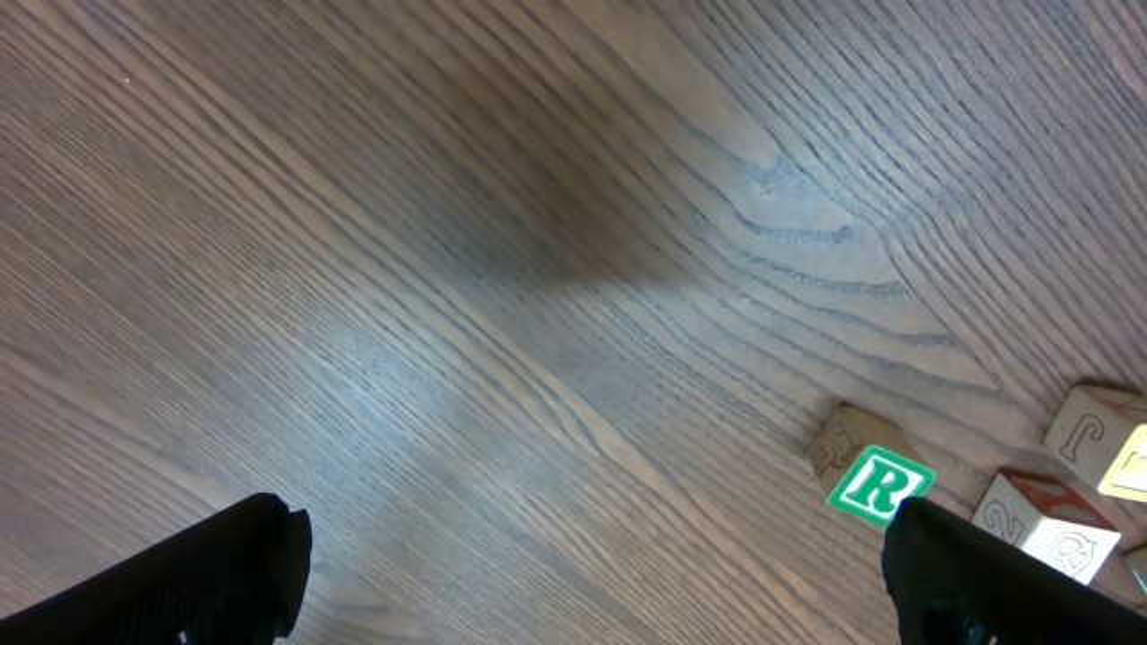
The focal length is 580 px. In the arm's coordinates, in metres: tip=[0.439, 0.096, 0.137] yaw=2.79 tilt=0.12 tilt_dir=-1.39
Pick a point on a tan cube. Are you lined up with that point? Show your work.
Tan cube: pixel (1097, 432)
Where the gripper would land: (595, 286)
Error right in the picture ≈ 0.185 m
Error up in the picture ≈ -0.044 m
Picture right, in the arm's axes = (cos(yaw), sin(yaw)) = (cos(2.79), sin(2.79)) = (-0.939, 0.344)
Picture up, in the arm's axes = (-sin(yaw), cos(yaw)) = (-0.344, -0.939)
Move = error right × picture right + error up × picture up = 0.185 × (-0.939, 0.344) + (-0.044) × (-0.344, -0.939) = (-0.159, 0.105) m
Goal = tip + move = (0.439, 0.096) + (-0.159, 0.105) = (0.280, 0.201) m
Distance to move = √((-0.159)² + 0.105²) = 0.191 m
Lined up (within 0.02 m)? 0.191 ≥ 0.02, so no
